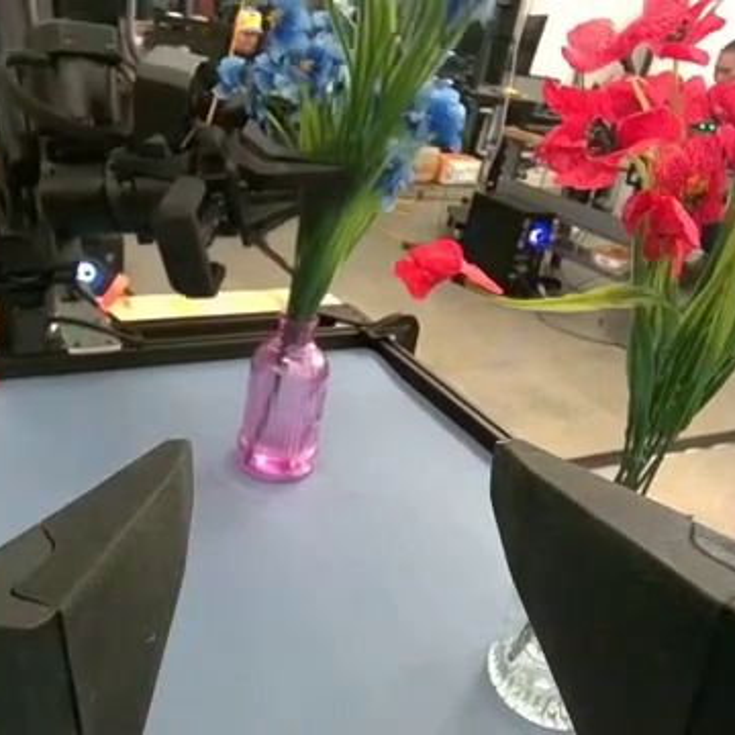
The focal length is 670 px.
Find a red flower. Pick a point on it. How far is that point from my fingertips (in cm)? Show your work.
Where the fingertips would meet: at (363, 476), depth: about 10.9 cm
Red flower: at (656, 217), depth: about 19.9 cm
Forward = object depth - fingertip depth = 19.9 - 10.9 = 9.0 cm
Right of the fingertips: about 9.7 cm
Down from the fingertips: about -6.2 cm
Straight-line distance = sqrt(forward^2 + right^2 + down^2) = sqrt(9.0^2 + 9.7^2 + (-6.2)^2) = 14.6 cm
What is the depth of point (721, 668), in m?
0.06
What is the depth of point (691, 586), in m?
0.06
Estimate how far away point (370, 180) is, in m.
0.41
